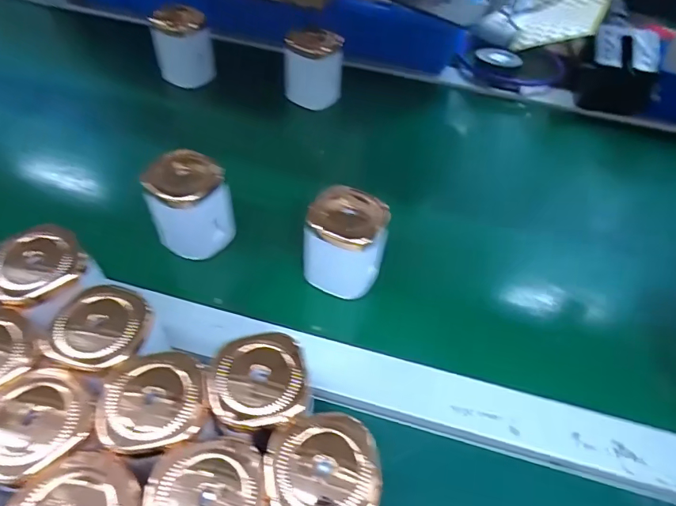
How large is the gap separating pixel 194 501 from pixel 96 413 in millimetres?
69

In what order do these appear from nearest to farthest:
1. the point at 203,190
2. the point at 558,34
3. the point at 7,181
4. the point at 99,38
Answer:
1. the point at 203,190
2. the point at 558,34
3. the point at 7,181
4. the point at 99,38

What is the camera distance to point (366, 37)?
58.0cm

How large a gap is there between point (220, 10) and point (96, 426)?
48.9 centimetres

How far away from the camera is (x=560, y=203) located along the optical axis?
0.733 metres

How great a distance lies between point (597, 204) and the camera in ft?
2.327

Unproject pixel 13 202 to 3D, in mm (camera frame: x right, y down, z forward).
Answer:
(-595, -92, 838)

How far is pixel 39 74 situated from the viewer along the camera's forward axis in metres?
0.845

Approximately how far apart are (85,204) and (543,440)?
38.22 inches

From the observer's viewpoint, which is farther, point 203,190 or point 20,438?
point 203,190

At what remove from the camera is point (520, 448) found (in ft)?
1.001

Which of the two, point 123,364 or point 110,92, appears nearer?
point 123,364

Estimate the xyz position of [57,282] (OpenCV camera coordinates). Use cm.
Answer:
(-17.1, 1.8, 27.9)

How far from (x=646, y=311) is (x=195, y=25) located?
76.5 cm

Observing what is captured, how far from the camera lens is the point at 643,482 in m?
0.296

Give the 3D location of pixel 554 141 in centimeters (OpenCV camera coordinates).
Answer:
(32.9, -17.0, 69.3)

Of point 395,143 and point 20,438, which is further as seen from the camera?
point 395,143

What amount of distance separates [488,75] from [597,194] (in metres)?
0.267

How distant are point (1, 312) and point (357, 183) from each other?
1.686 feet

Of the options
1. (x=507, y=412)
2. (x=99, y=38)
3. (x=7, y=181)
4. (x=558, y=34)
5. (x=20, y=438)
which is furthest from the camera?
(x=99, y=38)

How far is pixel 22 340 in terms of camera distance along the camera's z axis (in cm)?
25.2

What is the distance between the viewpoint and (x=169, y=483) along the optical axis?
215mm

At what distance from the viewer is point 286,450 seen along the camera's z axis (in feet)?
0.749
